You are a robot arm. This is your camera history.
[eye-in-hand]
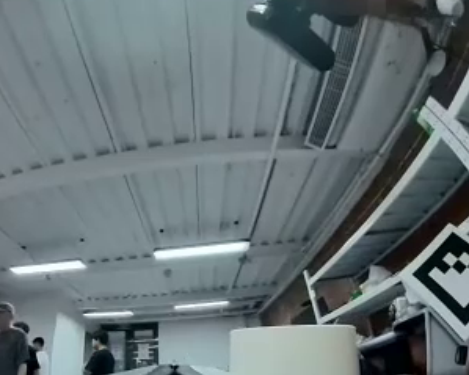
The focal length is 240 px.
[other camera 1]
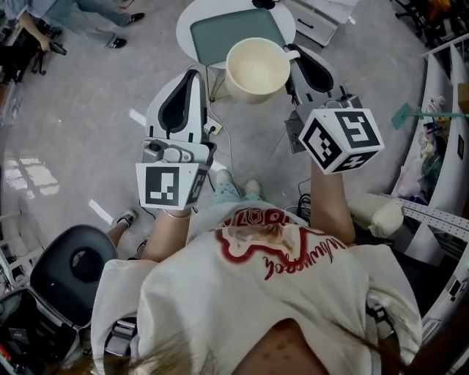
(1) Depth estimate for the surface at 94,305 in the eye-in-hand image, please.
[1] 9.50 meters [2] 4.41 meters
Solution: [2]
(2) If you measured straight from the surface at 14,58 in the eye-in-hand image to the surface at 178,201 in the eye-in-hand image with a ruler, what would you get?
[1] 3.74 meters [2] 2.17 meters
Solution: [2]
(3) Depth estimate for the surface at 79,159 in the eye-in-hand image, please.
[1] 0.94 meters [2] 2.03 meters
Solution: [2]
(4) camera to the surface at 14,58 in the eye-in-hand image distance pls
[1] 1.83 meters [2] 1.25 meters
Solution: [2]
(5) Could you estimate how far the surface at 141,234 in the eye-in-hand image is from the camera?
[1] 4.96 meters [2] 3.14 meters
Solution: [2]
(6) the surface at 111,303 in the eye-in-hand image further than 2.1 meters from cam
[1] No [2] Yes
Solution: [2]
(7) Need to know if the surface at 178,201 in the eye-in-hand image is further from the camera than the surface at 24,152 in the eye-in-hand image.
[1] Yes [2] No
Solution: [1]
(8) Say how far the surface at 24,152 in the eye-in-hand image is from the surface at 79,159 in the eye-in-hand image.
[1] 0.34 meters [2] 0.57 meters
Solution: [2]
